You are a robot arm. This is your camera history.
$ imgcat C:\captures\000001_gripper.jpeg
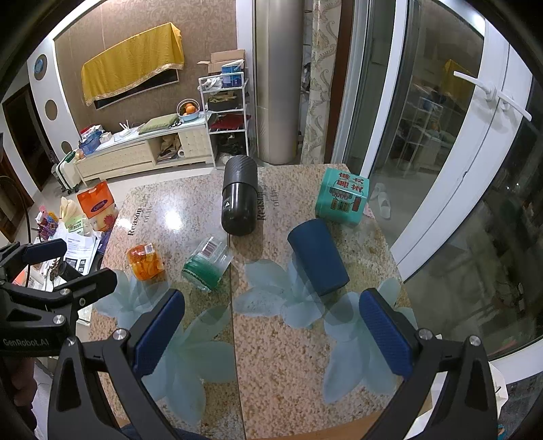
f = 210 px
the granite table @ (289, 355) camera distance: 0.281 m
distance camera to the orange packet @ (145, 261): 0.319 m
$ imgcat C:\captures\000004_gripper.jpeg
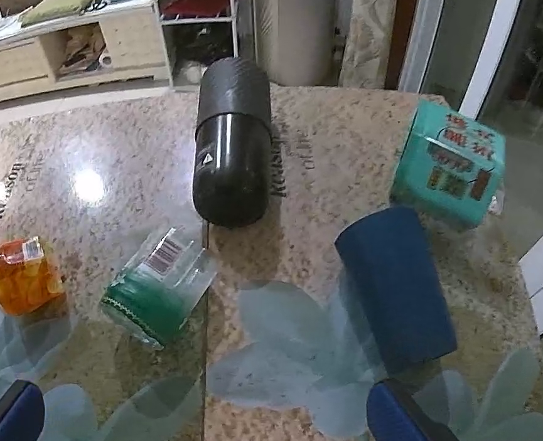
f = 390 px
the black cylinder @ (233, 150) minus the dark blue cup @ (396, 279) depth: 0.056 m
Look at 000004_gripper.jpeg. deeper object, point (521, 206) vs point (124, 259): point (521, 206)
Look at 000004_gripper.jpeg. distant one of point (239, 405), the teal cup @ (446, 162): the teal cup @ (446, 162)
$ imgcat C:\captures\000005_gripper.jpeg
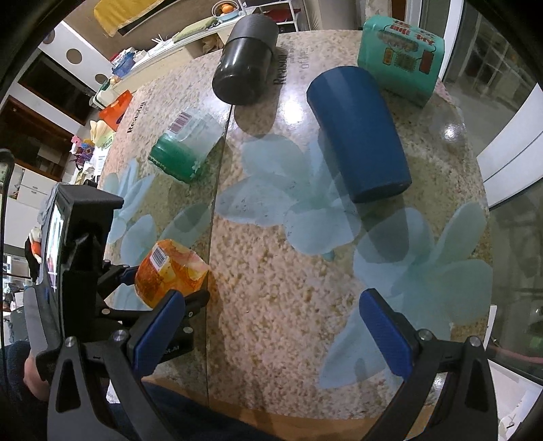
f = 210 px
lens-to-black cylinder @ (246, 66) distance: 0.187 m
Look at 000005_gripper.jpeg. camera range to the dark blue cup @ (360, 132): 0.141 m
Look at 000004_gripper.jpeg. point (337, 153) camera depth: 0.426 m
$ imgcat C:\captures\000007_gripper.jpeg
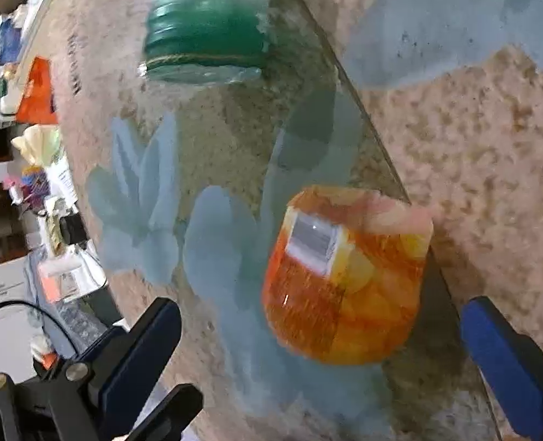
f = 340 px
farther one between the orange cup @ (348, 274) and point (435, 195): point (435, 195)
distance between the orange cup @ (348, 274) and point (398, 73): 0.097 m
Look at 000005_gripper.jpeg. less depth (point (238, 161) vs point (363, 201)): point (363, 201)
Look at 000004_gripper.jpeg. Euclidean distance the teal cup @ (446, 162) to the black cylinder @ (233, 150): 0.187 m
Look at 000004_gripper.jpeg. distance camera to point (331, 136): 0.442 m
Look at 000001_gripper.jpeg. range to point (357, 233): 0.422 m
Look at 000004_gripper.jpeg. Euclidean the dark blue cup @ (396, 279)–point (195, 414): 0.184 m
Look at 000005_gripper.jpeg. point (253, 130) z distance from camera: 0.235 m
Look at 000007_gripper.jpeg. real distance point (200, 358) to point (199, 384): 0.040 m
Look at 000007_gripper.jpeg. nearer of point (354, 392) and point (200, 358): point (354, 392)
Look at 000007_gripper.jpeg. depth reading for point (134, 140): 0.256 m
